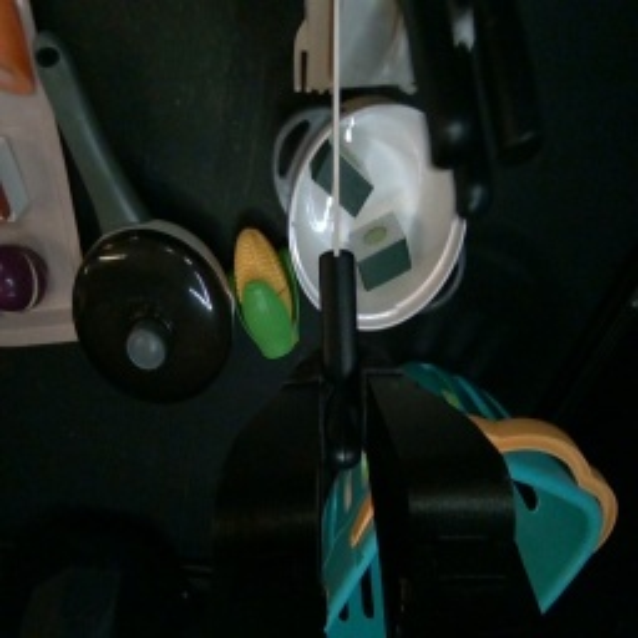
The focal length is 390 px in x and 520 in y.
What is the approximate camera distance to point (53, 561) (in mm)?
429

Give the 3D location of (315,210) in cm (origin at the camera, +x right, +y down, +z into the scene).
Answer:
(-0.3, -5.8, 27.6)

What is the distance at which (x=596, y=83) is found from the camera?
28.6 centimetres

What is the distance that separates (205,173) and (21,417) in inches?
9.77

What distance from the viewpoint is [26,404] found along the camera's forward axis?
0.344 meters

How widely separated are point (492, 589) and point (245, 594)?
0.043m

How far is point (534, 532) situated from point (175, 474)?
342 millimetres

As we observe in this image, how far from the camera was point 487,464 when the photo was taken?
0.074m

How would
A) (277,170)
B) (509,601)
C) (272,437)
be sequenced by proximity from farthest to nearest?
1. (277,170)
2. (272,437)
3. (509,601)

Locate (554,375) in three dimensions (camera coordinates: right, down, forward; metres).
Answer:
(0.241, 0.042, 0.398)

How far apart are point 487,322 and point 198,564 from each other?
39.7cm

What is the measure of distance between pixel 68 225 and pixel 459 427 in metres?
0.286

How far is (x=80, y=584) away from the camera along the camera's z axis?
1.316ft

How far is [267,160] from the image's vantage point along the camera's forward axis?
0.907 feet

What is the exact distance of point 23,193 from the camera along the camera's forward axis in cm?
26.0

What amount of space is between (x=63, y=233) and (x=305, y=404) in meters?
0.263

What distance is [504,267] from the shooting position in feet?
1.124

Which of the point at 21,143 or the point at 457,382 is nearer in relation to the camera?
the point at 21,143

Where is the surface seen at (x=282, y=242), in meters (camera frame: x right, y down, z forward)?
(-0.028, -0.045, 0.303)

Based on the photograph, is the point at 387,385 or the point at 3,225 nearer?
the point at 387,385

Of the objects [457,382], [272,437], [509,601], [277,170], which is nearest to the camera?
[509,601]

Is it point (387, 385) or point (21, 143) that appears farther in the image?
point (21, 143)

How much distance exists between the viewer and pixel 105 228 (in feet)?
0.832
